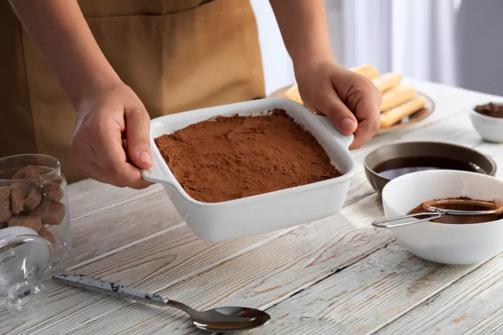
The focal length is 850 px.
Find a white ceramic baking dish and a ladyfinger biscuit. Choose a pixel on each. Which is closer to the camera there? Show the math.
White ceramic baking dish: at (262, 203), depth ≈ 83.7 cm
Ladyfinger biscuit: at (401, 111), depth ≈ 123.2 cm
Compare the depths: 83.7 < 123.2
Closer: white ceramic baking dish
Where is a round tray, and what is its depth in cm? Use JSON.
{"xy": [397, 126], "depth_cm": 119.5}
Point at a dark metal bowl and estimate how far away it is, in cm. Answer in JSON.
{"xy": [420, 152], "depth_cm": 107.2}
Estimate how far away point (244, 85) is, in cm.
127.4
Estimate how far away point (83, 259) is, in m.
0.931
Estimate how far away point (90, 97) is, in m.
0.919
